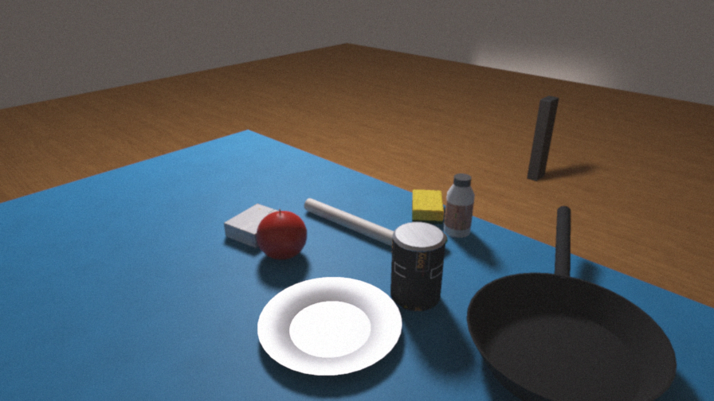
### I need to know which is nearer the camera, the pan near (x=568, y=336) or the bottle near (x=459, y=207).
the pan

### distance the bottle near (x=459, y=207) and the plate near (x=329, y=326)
33 cm

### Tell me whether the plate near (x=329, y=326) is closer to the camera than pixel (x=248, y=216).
yep

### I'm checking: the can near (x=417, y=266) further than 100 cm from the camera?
nope

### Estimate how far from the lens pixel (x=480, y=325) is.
66 cm

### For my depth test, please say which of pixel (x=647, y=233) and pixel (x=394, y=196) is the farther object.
pixel (x=647, y=233)

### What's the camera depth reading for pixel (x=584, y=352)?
64 cm

